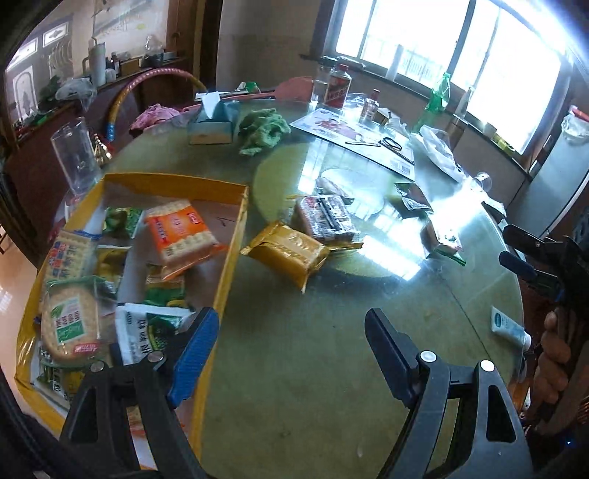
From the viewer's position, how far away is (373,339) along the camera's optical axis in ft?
0.312

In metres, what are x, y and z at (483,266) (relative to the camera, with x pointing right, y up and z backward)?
(0.406, -0.036, -0.351)

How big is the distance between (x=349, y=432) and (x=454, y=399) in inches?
6.50

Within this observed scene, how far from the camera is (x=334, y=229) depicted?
268mm

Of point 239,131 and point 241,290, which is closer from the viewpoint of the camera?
point 241,290

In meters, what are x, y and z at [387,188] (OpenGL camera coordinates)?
(0.182, 0.115, -0.395)

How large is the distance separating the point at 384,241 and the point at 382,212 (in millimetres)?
60

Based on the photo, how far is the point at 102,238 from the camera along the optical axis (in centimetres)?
19.3

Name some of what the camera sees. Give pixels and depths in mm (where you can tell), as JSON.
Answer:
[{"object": "round glass worktop", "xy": [295, 369]}, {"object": "gold wrapped snack pack", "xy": [287, 254], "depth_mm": 224}, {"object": "yellow cardboard box", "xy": [236, 206]}]

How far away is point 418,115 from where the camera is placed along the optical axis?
113.6cm

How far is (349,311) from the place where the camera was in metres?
0.262

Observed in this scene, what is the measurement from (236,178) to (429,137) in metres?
0.592

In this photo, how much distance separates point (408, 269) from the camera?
1.021 ft

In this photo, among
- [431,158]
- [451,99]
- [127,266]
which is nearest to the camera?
[127,266]

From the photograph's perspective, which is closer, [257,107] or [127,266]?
[127,266]

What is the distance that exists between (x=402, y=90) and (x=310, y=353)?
1.571m

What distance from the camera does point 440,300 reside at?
29.0cm

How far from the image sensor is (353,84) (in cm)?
118.0
